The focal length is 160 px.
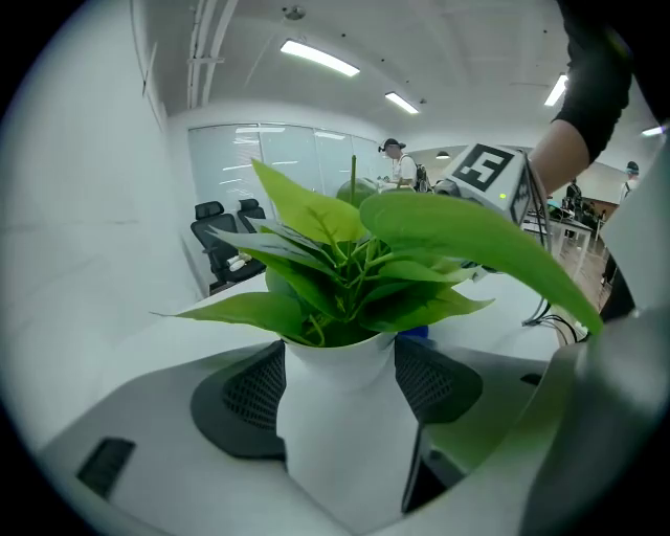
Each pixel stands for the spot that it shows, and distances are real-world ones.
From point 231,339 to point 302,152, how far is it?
3.214m

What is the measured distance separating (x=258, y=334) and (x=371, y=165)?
4.531m

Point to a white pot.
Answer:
(344, 420)

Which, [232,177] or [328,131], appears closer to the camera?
[232,177]

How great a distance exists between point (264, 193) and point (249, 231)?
2.458 feet

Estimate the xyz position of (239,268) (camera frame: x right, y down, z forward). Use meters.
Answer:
(-0.972, 0.033, 1.444)

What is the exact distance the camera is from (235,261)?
5.193 ft

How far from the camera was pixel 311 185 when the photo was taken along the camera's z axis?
2.845m

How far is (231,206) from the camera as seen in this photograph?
2065mm

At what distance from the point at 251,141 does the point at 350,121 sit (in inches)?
92.61

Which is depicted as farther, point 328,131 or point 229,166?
point 328,131

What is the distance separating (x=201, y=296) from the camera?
4.638 feet

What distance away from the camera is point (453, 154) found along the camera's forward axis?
127.23 inches

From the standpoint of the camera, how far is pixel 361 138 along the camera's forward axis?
10.702 ft

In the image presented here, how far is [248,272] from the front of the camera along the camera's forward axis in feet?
4.627

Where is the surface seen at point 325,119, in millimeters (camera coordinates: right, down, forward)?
(-220, -2971, 2540)

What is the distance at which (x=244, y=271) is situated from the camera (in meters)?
1.412

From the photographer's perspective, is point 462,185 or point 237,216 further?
point 237,216
